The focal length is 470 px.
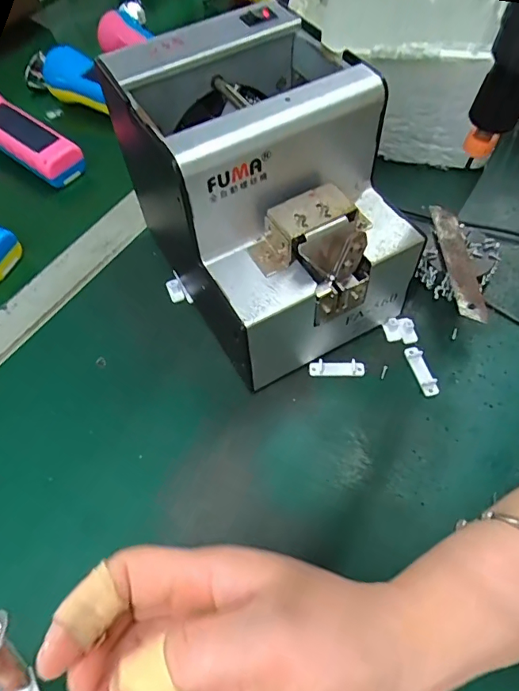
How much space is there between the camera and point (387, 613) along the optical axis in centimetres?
16.8

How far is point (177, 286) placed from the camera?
0.361m

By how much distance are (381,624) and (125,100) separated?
26.8 centimetres

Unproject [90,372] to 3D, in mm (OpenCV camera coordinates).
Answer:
(-119, 19, 331)

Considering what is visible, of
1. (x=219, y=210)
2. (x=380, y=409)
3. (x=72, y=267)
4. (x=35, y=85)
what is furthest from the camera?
(x=35, y=85)

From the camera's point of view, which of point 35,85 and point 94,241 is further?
point 35,85

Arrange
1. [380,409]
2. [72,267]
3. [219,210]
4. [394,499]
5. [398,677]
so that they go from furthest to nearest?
[72,267] > [380,409] > [394,499] > [219,210] > [398,677]

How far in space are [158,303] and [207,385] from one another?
0.082 metres

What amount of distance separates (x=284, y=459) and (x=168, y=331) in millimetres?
128

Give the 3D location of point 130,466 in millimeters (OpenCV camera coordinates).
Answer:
(-81, 76, 295)

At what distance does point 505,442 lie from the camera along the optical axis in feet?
0.960

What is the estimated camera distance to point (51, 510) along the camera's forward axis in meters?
0.284

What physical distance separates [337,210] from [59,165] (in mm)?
291

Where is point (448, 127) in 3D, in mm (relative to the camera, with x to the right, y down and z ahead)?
(150, -173, 378)

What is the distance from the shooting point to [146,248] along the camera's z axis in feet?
1.272

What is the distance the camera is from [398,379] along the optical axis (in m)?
0.318

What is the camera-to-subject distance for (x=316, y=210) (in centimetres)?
25.7

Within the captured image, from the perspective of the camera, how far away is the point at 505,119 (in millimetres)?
316

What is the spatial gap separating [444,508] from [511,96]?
241mm

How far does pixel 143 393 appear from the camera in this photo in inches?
12.64

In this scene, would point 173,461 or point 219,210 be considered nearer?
point 219,210

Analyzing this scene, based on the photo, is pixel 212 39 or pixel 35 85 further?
pixel 35 85

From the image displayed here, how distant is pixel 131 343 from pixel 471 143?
0.257 m
